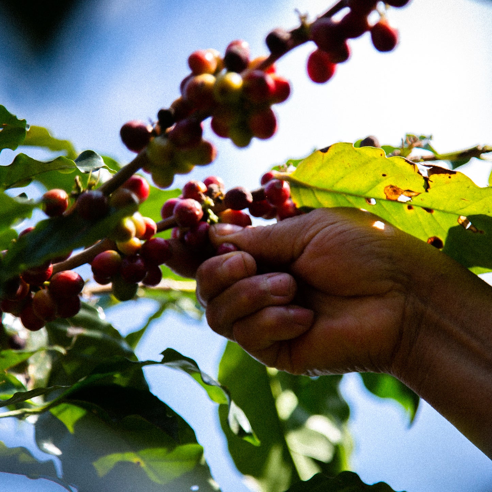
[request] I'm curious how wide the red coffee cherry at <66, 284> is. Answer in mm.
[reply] 16 mm.
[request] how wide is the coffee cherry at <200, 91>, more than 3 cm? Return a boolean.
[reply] False
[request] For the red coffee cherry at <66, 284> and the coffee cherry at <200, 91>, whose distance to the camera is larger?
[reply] The red coffee cherry.
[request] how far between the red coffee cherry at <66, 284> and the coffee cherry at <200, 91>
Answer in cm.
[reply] 10.9 cm.
